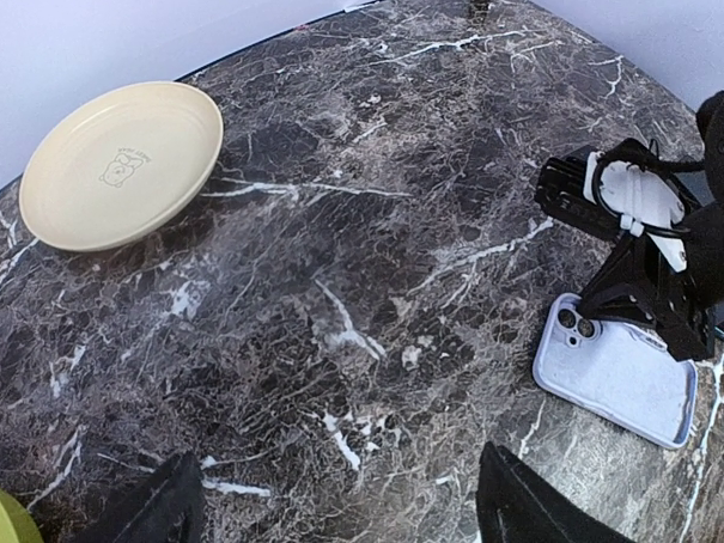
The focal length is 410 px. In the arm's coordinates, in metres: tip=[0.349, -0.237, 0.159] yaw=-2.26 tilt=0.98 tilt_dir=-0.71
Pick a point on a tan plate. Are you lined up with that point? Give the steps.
Tan plate: at (123, 163)
Going straight down, the gripper lands at: (333, 483)
Error right in the image ≈ -0.189 m
Error up in the image ≈ 0.251 m
Image right, in the arm's axes = (cos(yaw), sin(yaw)) = (cos(-2.26), sin(-2.26)) = (-0.636, -0.772)
Image up, in the arm's axes = (-sin(yaw), cos(yaw)) = (0.772, -0.636)
Move = error right * image right + error up * image up = -0.189 * (-0.636, -0.772) + 0.251 * (0.772, -0.636) = (0.314, -0.014) m
Goal = tip + move = (0.349, -0.237) + (0.314, -0.014) = (0.663, -0.251) m
Length of the move = sqrt(0.314^2 + (-0.014)^2) = 0.314 m
Lined up (within 0.02 m)? 0.314 >= 0.02, so no
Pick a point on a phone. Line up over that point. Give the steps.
Phone: at (613, 368)
Going straight down, the gripper lands at: (333, 483)
Error right in the image ≈ 0.206 m
Error up in the image ≈ 0.055 m
Image right, in the arm's axes = (cos(yaw), sin(yaw)) = (cos(-2.26), sin(-2.26)) = (-0.636, -0.772)
Image up, in the arm's axes = (-sin(yaw), cos(yaw)) = (0.772, -0.636)
Move = error right * image right + error up * image up = 0.206 * (-0.636, -0.772) + 0.055 * (0.772, -0.636) = (-0.089, -0.194) m
Goal = tip + move = (0.349, -0.237) + (-0.089, -0.194) = (0.260, -0.431) m
Length of the move = sqrt((-0.089)^2 + (-0.194)^2) = 0.213 m
Already lined up (within 0.02 m)? 0.213 >= 0.02, so no
